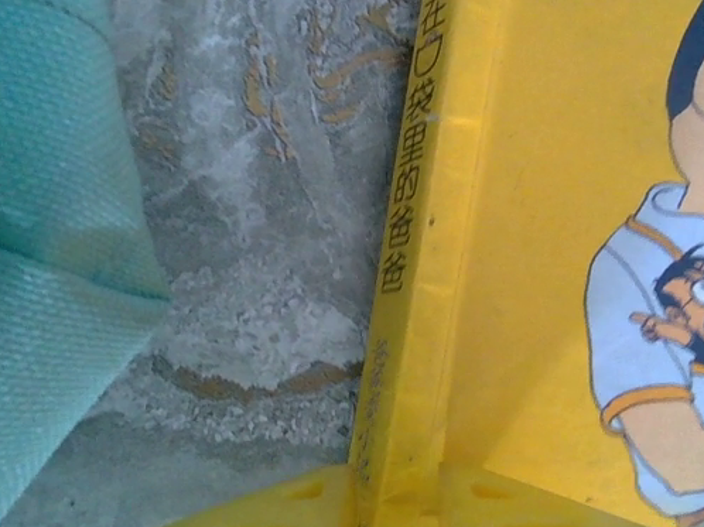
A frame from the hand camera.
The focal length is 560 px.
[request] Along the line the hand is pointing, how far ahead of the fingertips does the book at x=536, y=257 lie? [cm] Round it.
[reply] 4
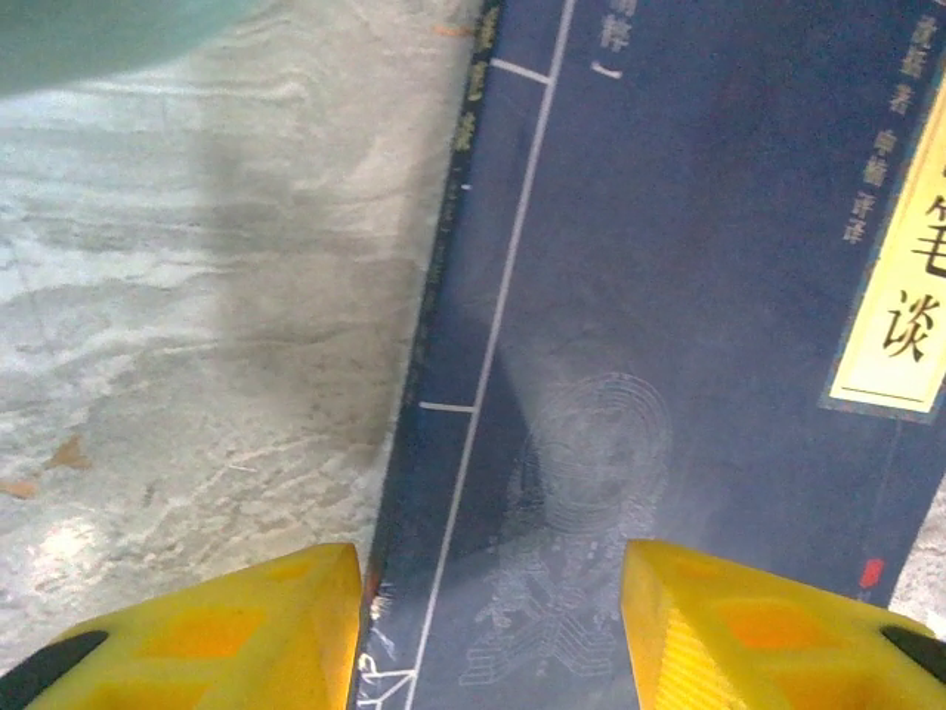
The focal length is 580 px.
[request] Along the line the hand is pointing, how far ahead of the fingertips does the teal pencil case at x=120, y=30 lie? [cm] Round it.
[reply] 1
